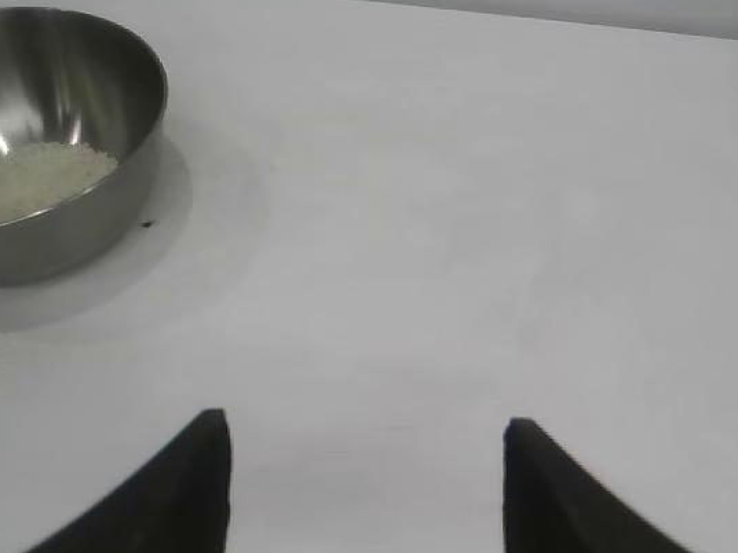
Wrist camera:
The z-distance from the camera to the spot at pixel (131,66) is forty-two centimetres.
The depth at the spot at pixel (179,85) is fifty-one centimetres.
The distance between the lens and the spot at pixel (617,383) is thirty-seven centimetres.
The estimated depth of the spot at pixel (86,398) from the camera is thirty-five centimetres.
The distance from the camera to the spot at pixel (8,257) is thirty-five centimetres.
The range from the camera to the spot at pixel (537,185) is forty-five centimetres.
